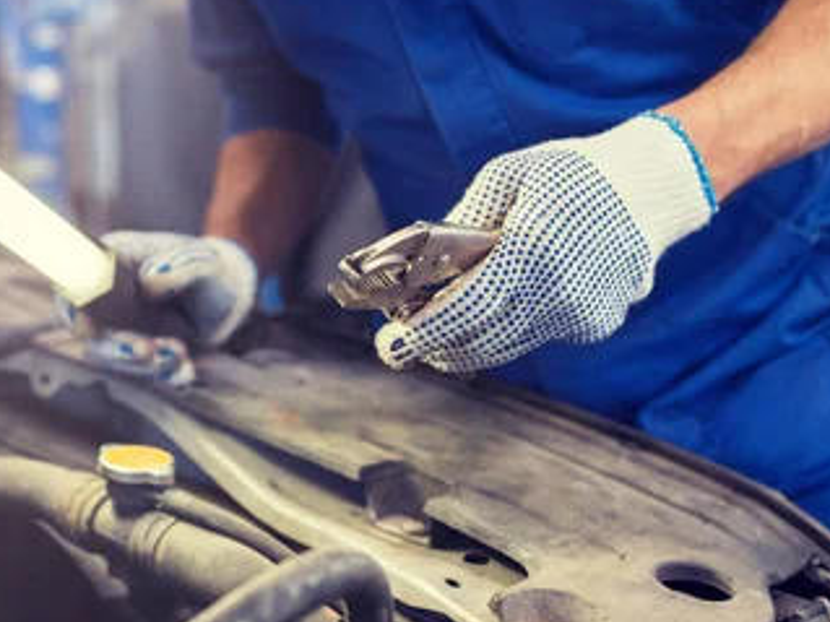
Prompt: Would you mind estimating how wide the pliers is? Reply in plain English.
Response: The true width of the pliers is 4.1 centimetres.

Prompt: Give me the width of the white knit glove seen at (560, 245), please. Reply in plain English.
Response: To grasp the white knit glove seen at (560, 245), the gripper must open about 11.2 centimetres.

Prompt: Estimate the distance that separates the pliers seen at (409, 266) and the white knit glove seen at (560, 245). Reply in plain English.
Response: The actual distance between the pliers seen at (409, 266) and the white knit glove seen at (560, 245) is close to 8.4 centimetres.

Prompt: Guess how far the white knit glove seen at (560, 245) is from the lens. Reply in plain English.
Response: Looking through the camera, the white knit glove seen at (560, 245) is about 90.8 centimetres away.

